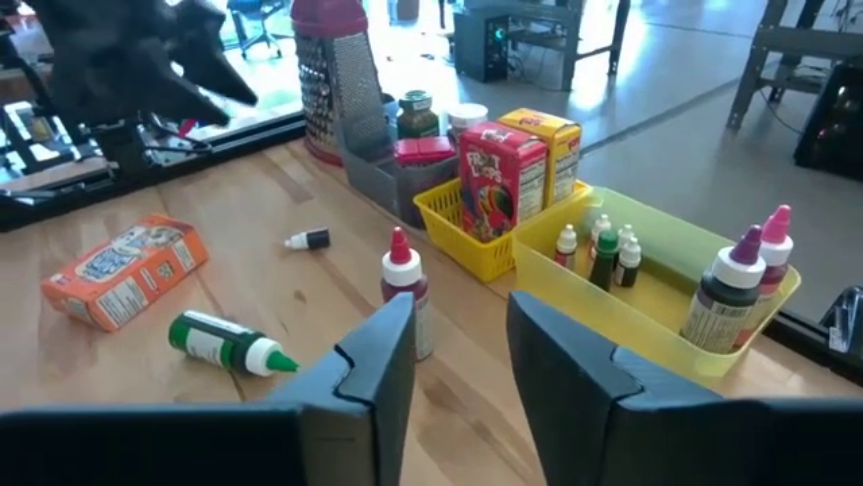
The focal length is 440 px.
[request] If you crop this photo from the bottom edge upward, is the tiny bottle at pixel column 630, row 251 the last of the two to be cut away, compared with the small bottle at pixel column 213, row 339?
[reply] yes
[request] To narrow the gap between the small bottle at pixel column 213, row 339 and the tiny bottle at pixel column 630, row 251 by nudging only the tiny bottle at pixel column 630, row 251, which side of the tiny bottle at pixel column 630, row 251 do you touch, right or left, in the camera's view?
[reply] right
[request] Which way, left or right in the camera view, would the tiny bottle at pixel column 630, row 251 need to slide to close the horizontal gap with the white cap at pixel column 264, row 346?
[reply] left
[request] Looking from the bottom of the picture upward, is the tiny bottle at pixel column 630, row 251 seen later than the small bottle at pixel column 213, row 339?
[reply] yes
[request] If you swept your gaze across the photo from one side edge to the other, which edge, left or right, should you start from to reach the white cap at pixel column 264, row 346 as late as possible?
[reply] right
